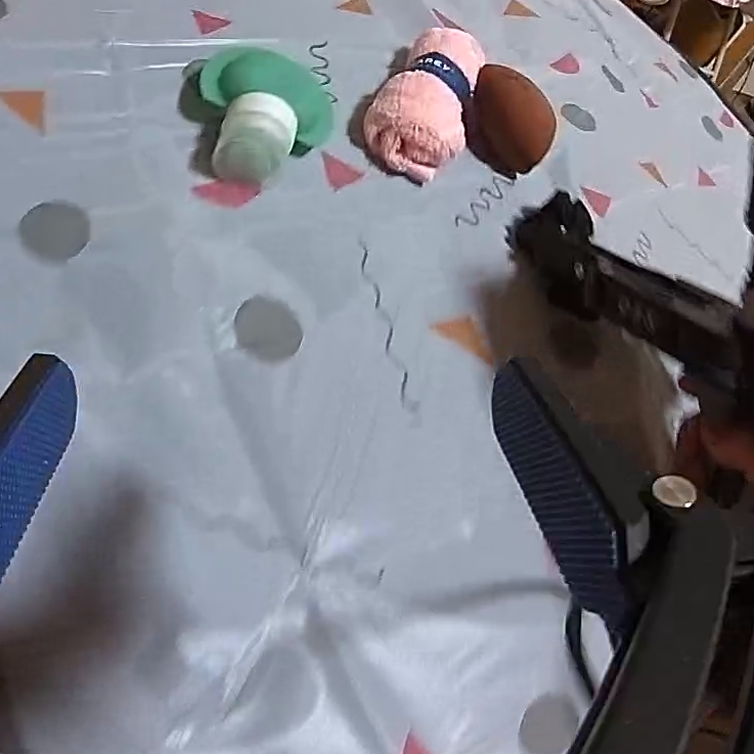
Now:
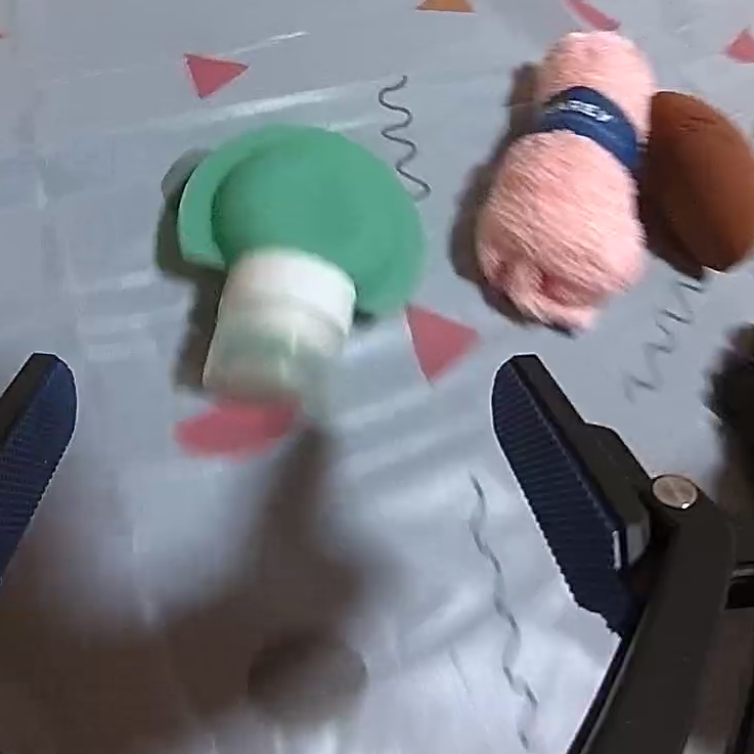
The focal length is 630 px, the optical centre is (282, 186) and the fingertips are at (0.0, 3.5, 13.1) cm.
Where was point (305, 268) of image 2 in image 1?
[276, 101]
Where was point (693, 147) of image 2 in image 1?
[503, 92]
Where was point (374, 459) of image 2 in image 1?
[303, 222]
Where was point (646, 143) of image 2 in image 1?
[474, 91]
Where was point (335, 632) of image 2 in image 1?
[284, 306]
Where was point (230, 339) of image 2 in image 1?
[232, 133]
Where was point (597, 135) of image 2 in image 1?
[441, 75]
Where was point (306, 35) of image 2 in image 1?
[266, 11]
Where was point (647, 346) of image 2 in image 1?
[471, 203]
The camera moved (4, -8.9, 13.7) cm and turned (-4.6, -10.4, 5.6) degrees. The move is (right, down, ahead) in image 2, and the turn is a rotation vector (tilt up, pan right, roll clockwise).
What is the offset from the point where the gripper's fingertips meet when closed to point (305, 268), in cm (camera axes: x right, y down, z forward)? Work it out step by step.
Same point in image 1: (276, 101)
Lens distortion: small
With the camera's turn undone = (276, 101) rotated by (4.6, 10.4, -5.6) degrees = (381, 43)
Disparity in y = 43 - 268 = -225 px
Pixels from centre = 43 - 186 = -143 px
Depth = (focal length * move down - pixels from centre * move ahead) / disparity = (630 * (-8.9) - (-143) * 13.7) / (-225) = (-5607 - (-1959.1)) / (-225) = -3647.9 / (-225) = 16.2 cm
Right of the camera = (x - centre x) * depth / focal length = (305 - 282) * 16.2 / 630 = 0.6 cm
Down from the camera = (y - centre y) * depth / focal length = (268 - 186) * 16.2 / 630 = 2.1 cm
From the fingertips = (right, down, depth) - fingertips = (0.6, 2.1, 16.2) - (0.0, 3.5, 13.1) = (0.6, -1.4, 3.1) cm
Between the fingers? no
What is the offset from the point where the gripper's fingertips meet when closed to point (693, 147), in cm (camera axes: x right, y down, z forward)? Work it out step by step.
Same point in image 1: (503, 92)
Lens distortion: large, but it mostly cancels out here
With the camera's turn undone = (503, 92) rotated by (4.6, 10.4, -5.6) degrees = (633, 0)
Disparity in y = 0 - 147 = -147 px
Pixels from centre = 0 - 186 = -186 px
Depth = (focal length * move down - pixels from centre * move ahead) / disparity = (630 * (-8.9) - (-186) * 13.7) / (-147) = (-5607 - (-2548.2)) / (-147) = -3058.8 / (-147) = 20.8 cm
Right of the camera ≈ 16.1 cm
Down from the camera ≈ -1.5 cm
From the fingertips = (right, down, depth) - fingertips = (16.1, -1.5, 20.8) - (0.0, 3.5, 13.1) = (16.1, -5.0, 7.7) cm
Between the fingers? no
